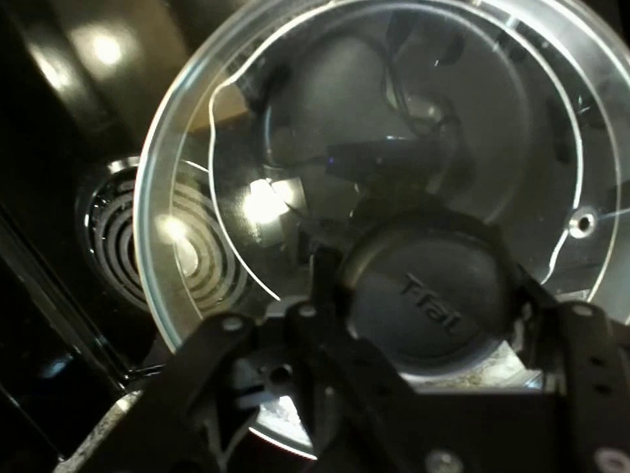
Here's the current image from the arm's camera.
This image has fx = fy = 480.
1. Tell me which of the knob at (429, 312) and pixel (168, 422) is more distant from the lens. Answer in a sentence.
The more distant is the knob at (429, 312).
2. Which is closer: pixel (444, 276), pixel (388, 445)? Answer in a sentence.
Pixel (388, 445) is closer to the camera.
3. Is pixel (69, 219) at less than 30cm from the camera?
no
